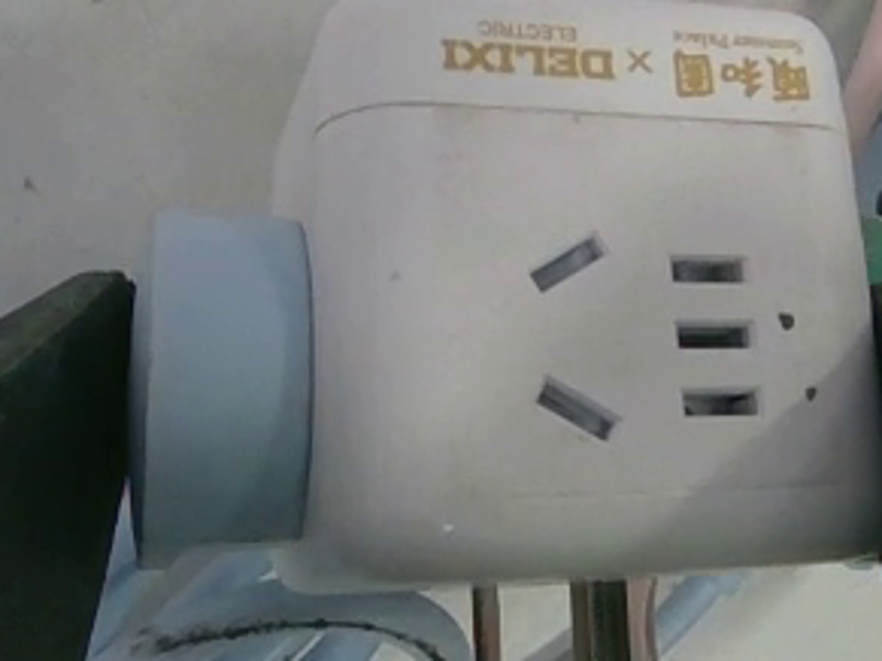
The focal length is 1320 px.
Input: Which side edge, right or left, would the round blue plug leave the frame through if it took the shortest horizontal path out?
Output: Left
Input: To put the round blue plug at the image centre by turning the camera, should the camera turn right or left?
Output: Left
